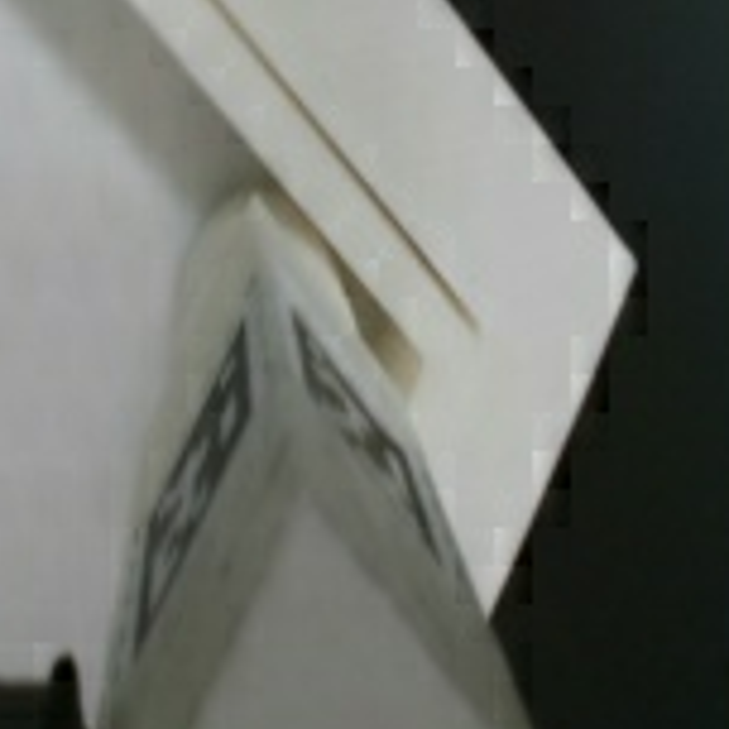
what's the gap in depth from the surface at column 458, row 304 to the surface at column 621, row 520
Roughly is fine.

That's about 46mm.

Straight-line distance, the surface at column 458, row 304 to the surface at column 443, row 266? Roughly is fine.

Looks like 5mm.

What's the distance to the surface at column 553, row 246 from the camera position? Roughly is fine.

Estimated at 129mm.

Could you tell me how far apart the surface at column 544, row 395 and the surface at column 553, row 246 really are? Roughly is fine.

The distance is about 15mm.

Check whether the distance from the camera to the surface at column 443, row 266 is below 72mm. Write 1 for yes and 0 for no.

0

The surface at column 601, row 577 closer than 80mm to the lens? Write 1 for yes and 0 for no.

0

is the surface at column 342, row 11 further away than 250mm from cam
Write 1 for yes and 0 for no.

0

